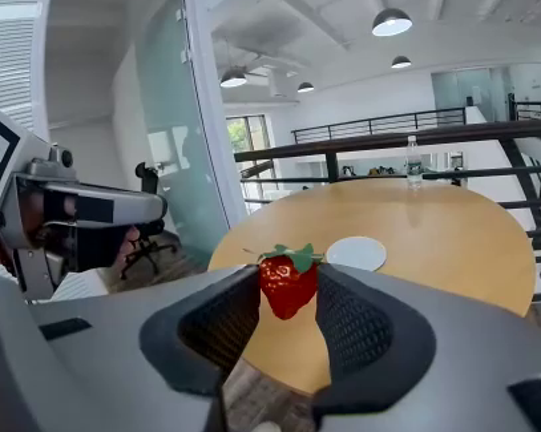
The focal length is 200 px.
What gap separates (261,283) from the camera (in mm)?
117

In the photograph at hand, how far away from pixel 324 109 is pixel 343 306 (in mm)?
7230

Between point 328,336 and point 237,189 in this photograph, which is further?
point 237,189

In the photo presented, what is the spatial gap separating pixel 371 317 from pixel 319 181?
1254 mm

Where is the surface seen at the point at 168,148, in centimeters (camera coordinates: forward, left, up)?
(168.9, 95.3, 57.9)

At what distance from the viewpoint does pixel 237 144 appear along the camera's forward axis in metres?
6.11

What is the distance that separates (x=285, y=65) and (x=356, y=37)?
8.471 feet

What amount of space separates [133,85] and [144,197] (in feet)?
9.50

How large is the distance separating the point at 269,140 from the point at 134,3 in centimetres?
588.3

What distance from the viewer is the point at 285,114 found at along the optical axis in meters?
6.93

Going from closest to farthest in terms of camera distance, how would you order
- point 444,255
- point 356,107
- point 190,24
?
1. point 444,255
2. point 190,24
3. point 356,107

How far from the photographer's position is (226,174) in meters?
1.45

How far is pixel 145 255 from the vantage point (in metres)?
2.33

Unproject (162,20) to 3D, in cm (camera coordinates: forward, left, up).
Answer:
(108.2, 97.1, 153.4)

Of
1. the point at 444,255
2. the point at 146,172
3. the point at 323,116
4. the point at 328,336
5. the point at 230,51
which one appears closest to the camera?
the point at 328,336

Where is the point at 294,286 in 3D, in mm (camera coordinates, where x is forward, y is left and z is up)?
(114, -13, -40)

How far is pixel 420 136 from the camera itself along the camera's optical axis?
0.76m

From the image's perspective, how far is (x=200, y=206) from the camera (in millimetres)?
1732

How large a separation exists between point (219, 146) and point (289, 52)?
17.145 ft

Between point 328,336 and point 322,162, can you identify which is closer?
point 328,336

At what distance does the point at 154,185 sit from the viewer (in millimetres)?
2070

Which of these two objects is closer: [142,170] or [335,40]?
[142,170]

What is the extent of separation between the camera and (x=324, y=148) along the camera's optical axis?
1102 mm
